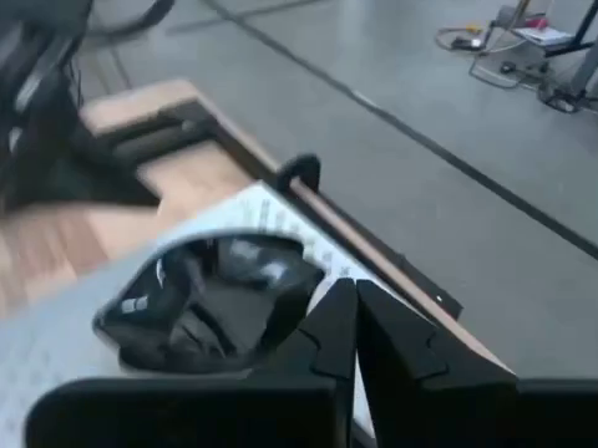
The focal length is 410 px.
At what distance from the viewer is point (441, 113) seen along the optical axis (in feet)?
7.275

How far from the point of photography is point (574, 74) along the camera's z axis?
8.037 feet

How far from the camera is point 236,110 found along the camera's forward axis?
7.100ft

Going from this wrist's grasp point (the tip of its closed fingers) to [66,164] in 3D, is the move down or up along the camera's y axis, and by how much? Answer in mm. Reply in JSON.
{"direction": "up", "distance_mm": 49}

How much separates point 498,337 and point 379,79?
172.2cm

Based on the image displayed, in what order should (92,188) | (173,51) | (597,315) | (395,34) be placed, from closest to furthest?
(92,188) < (597,315) < (173,51) < (395,34)

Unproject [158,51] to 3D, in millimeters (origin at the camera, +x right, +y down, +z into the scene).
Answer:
(-883, -1090, 2604)

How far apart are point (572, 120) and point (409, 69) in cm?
99.8

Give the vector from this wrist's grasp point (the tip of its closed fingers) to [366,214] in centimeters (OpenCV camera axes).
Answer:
(26.4, -5.7, 155.2)

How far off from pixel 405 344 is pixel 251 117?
213.9 centimetres

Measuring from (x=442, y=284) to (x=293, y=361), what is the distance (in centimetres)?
148.0

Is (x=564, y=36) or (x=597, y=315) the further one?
(x=564, y=36)

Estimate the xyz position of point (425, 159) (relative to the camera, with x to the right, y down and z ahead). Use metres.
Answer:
(0.609, -0.308, 1.927)

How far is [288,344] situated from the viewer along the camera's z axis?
70 mm

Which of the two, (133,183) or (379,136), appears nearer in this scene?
(133,183)

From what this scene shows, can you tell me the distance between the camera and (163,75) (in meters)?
2.395

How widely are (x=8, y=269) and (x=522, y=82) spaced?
284.5cm

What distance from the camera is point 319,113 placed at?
85.36 inches

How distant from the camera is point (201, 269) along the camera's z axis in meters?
0.223

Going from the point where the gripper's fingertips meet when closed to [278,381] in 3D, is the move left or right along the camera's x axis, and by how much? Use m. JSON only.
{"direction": "left", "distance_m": 0.017}

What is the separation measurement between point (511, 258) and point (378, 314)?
1659 mm

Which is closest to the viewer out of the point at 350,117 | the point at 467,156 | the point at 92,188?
the point at 92,188

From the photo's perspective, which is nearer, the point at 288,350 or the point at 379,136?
the point at 288,350

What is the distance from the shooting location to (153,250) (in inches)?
10.55

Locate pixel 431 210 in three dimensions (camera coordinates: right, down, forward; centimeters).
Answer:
(56.1, -5.5, 169.1)

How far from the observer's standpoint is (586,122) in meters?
2.226

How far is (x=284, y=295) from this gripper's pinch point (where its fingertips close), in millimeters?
107
